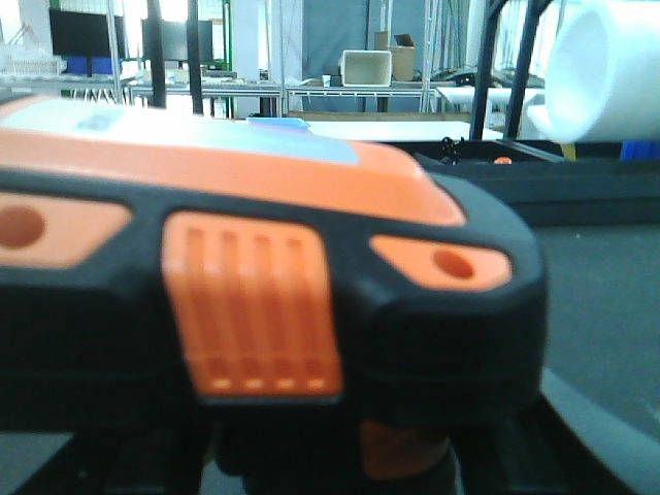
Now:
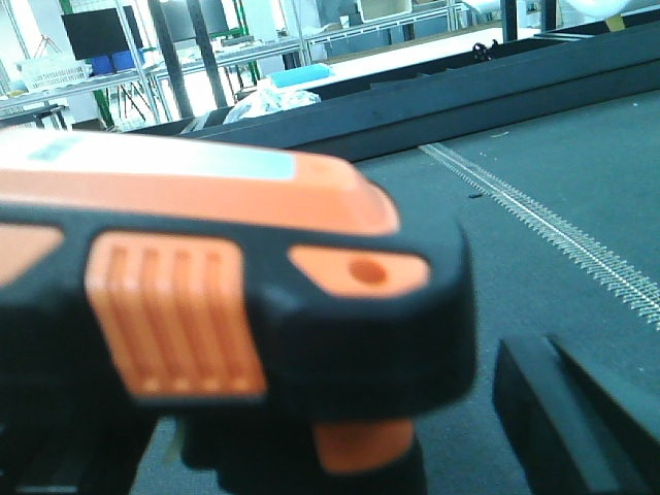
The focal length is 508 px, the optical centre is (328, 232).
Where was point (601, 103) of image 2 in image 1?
[550, 227]
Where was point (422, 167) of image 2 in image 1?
hidden
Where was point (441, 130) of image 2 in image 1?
hidden
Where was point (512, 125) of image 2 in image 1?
hidden
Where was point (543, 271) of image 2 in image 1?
hidden
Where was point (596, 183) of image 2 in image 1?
hidden
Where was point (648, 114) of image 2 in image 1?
[588, 248]
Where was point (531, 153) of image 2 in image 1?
hidden
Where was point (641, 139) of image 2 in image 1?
[580, 272]
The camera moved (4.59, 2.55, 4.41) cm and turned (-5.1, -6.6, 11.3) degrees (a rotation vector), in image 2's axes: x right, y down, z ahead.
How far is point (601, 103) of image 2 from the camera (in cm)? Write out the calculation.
In image 1: (550, 227)
Lens distortion: small
Without the rotation = (550, 227) rotated by (5.1, 6.6, -11.3) degrees = (615, 128)
Disparity in y = 128 − 103 = 25 px
Pixels from centre = 128 − 232 = -104 px
Depth = (focal length × move down − pixels from centre × move ahead) ÷ disparity = (508 × 2.55 − (-104) × 4.41) ÷ 25 = (1295.4 − (-458.64)) ÷ 25 = 1754.04 ÷ 25 = 70.2 cm
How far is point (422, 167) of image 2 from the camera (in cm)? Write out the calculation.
In image 1: hidden, so can't triangulate
Depth ≈ 62.8 cm
